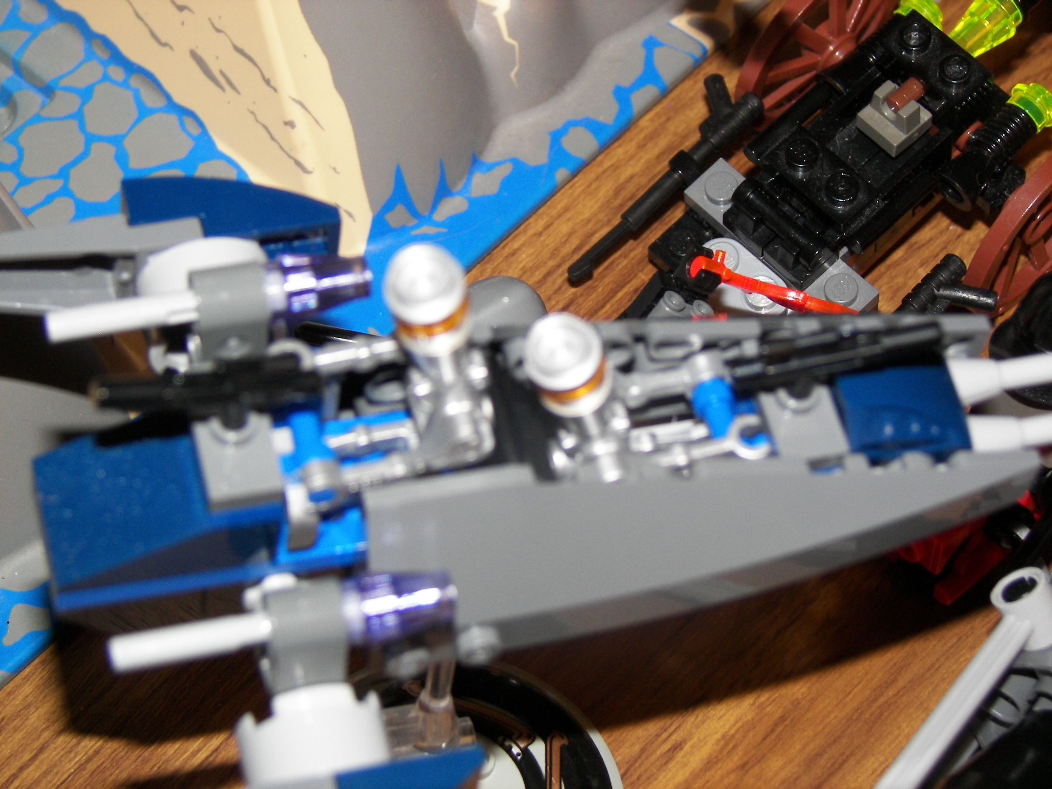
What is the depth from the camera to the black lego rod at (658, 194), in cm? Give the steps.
Opposite edges: (722, 78), (573, 284)
Actual span across the line of sight ≈ 3.8 cm
Apparent span = √((722 − 573)² + (284 − 78)²) = 254 px
Focal length ≈ 3160 px
Distance = focal length × actual span ÷ apparent span = 3160 × 3.8 ÷ 254 = 47.3 cm
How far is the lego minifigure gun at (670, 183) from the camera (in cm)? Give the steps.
Opposite edges: (722, 79), (573, 283)
Actual span across the line of sight ≈ 3.8 cm
Apparent span = √((722 − 573)² + (283 − 79)²) = 253 px
Distance = focal length × actual span ÷ apparent span = 3160 × 3.8 ÷ 253 = 47.5 cm
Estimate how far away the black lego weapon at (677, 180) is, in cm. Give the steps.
Opposite edges: (722, 79), (572, 284)
Actual span across the line of sight ≈ 3.8 cm
Apparent span = √((722 − 572)² + (284 − 79)²) = 254 px
Distance = focal length × actual span ÷ apparent span = 3160 × 3.8 ÷ 254 = 47.3 cm
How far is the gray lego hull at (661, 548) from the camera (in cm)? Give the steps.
Opposite edges: (364, 498), (1033, 481)
Actual span across the line of sight ≈ 7.6 cm
Apparent span = √((1033 − 364)² + (498 − 481)²) = 669 px
Distance = focal length × actual span ÷ apparent span = 3160 × 7.6 ÷ 669 = 35.9 cm
